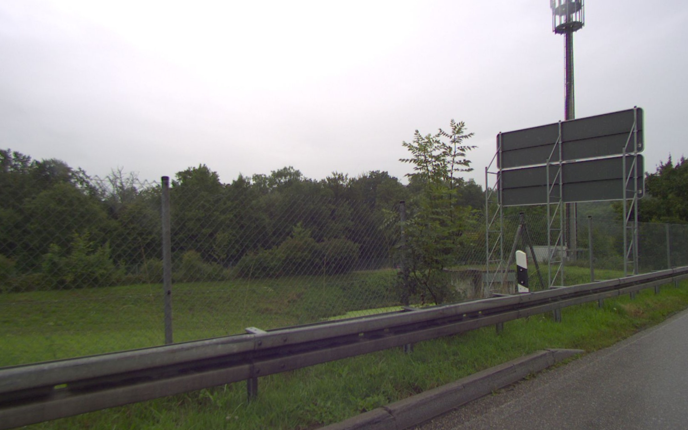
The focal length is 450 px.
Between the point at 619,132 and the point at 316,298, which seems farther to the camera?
the point at 316,298

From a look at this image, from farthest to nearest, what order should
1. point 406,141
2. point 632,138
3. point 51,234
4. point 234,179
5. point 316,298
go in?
point 234,179 > point 51,234 > point 316,298 > point 632,138 > point 406,141

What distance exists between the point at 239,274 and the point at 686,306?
40.3 metres

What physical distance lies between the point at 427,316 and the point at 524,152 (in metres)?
29.6

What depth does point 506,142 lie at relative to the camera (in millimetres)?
16584

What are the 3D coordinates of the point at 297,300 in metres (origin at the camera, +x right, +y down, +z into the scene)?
(-4.72, 8.27, 45.06)

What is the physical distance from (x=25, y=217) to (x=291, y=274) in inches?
1290

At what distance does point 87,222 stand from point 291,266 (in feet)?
89.6

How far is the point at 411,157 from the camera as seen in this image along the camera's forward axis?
19.7ft

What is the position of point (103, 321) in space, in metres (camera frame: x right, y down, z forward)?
(-18.13, 7.74, 32.80)

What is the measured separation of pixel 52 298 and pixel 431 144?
3709 centimetres

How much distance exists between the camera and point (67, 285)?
116ft

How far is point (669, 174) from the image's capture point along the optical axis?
105 ft

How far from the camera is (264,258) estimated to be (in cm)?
4789

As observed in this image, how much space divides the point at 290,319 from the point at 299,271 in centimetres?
1008

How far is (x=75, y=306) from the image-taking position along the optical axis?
3348 centimetres

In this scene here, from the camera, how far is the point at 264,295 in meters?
44.0

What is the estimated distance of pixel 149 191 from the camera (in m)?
76.0

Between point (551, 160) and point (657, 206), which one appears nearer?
point (551, 160)

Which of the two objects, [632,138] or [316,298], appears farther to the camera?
[316,298]

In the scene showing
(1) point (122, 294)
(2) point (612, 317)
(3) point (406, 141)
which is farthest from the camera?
(1) point (122, 294)

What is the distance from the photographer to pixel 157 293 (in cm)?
3849

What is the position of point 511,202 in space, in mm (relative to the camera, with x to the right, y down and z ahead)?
(6165, -449, 16944)
